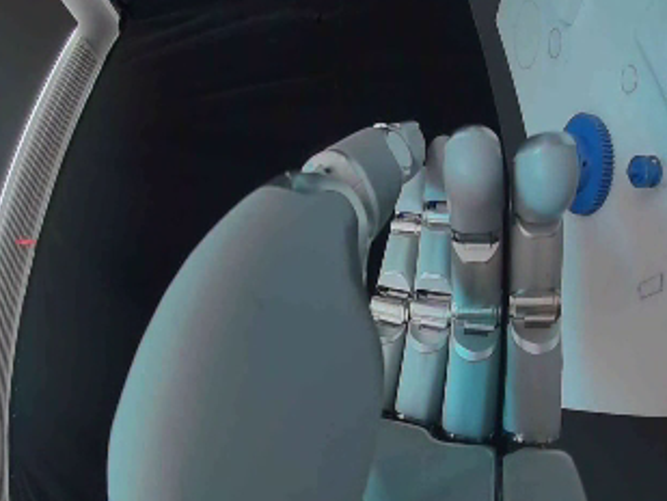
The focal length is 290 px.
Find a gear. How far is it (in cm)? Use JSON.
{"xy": [588, 143], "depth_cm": 15.2}
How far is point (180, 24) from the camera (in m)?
0.954
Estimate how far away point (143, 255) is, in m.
0.766
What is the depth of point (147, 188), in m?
0.813
